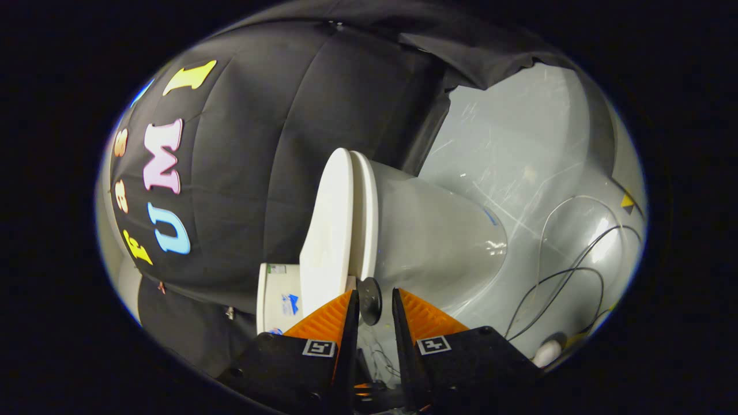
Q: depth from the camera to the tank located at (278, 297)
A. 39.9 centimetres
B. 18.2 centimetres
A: A.
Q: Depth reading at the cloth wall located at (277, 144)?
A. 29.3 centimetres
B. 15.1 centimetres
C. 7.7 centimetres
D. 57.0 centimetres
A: D.
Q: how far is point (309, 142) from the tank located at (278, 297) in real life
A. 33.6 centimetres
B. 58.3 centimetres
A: B.
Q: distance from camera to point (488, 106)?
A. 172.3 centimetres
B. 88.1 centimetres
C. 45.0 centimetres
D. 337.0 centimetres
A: C.
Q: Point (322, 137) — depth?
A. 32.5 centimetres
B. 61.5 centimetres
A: B.
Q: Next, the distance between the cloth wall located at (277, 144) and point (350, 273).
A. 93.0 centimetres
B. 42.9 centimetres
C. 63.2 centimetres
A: C.
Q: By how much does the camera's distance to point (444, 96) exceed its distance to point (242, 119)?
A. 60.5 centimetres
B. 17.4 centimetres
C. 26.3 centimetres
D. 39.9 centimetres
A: B.
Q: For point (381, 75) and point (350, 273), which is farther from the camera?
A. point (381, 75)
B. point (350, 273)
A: A.
